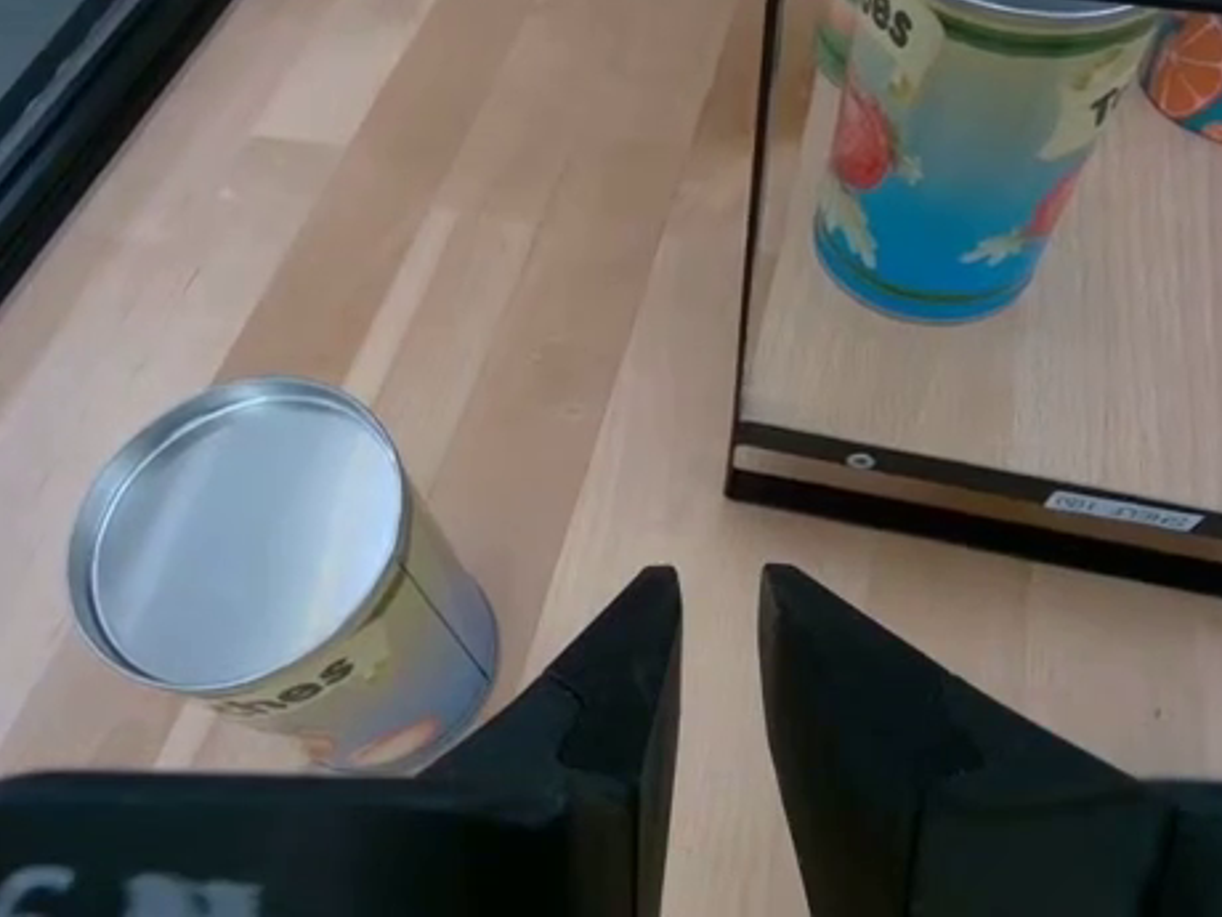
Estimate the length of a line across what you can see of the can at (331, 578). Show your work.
Physical size ≈ 11.0 cm
Edges: (101, 472), (496, 655)
Apparent size = √((496 - 101)² + (655 - 472)²) = 435 px
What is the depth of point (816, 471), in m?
0.249
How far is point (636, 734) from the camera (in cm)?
6.4
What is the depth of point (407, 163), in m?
0.355
